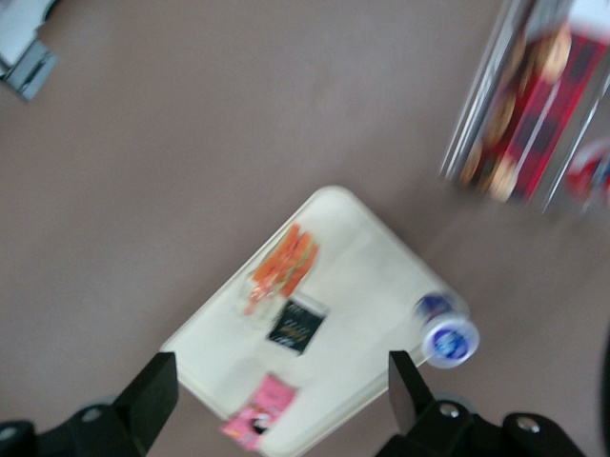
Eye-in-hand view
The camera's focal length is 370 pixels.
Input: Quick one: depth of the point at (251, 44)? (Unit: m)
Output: 0.428
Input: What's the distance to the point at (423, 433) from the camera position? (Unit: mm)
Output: 86
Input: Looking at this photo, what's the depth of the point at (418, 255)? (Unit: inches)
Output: 18.5
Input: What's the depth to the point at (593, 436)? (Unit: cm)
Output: 50.6
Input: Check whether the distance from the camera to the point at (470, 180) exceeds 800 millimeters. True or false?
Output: False
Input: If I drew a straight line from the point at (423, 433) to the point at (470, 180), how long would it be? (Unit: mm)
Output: 345
